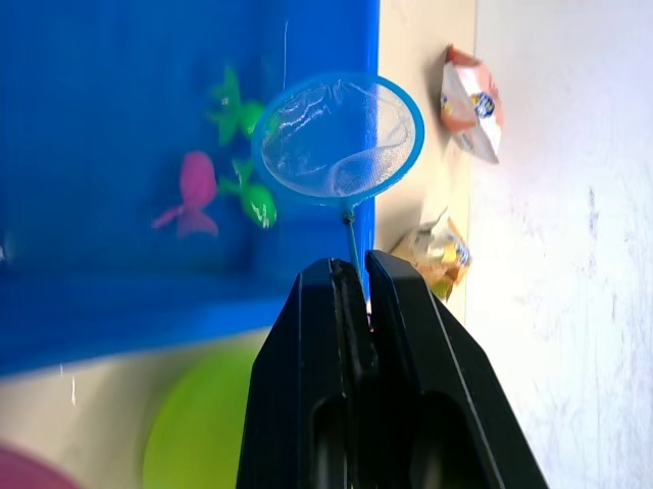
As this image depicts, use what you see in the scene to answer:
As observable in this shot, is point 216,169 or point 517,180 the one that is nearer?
point 216,169

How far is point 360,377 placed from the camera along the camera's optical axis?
62mm

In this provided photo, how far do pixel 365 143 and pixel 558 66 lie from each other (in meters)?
0.495

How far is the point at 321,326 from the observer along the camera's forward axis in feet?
0.216

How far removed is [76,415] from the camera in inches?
6.41

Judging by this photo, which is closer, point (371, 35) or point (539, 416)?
point (371, 35)

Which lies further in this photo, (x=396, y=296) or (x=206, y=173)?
(x=206, y=173)

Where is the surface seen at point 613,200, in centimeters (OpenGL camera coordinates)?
(38.4, 5.5, -52.8)

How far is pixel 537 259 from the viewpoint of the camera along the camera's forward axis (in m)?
0.537

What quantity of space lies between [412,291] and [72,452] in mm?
169

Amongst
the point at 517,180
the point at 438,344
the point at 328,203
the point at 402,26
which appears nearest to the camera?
the point at 438,344

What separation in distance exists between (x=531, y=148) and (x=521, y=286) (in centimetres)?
18.3

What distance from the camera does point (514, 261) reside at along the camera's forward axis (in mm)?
524

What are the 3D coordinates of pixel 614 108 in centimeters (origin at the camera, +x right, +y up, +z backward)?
(38.2, 17.7, -52.2)

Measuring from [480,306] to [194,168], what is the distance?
1.359 ft

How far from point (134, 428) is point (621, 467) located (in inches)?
24.01

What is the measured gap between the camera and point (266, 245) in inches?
7.92

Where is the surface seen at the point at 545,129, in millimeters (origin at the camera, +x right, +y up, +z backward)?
(289, 148, -524)

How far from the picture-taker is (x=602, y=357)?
52.9cm

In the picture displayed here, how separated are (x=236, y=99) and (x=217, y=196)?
0.169ft

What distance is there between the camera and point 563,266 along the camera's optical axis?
551mm

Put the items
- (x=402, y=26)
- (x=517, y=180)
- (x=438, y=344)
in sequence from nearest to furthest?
(x=438, y=344) → (x=402, y=26) → (x=517, y=180)

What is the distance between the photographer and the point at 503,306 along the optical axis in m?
0.519
